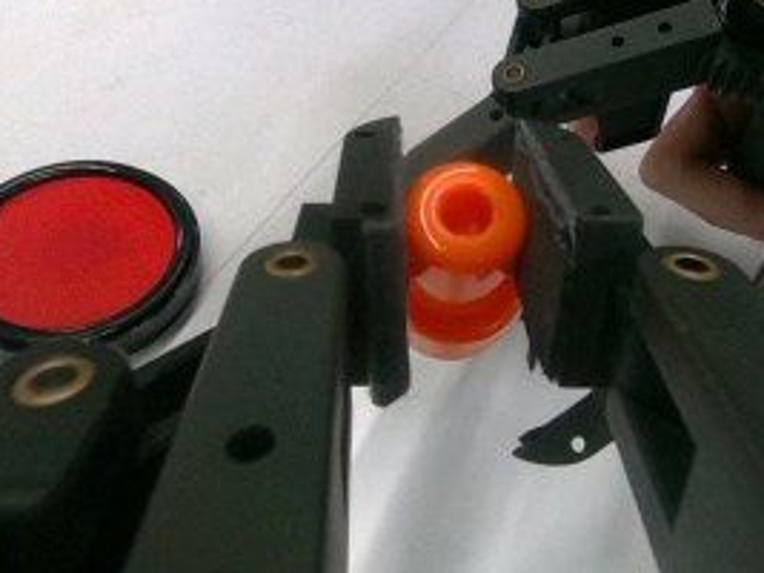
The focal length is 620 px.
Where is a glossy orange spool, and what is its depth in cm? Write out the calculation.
Position in the image: (467, 219)
Edges: (466, 164), (466, 356)
Size in pixels = 356 - 164 = 192 px
Real size ≈ 3.5 cm
Depth = focal length * real size / size in pixels = 620 * 3.5 / 192 = 11.3 cm
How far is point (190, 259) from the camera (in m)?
0.185
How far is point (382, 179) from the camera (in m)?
0.093
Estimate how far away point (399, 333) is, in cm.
8.8
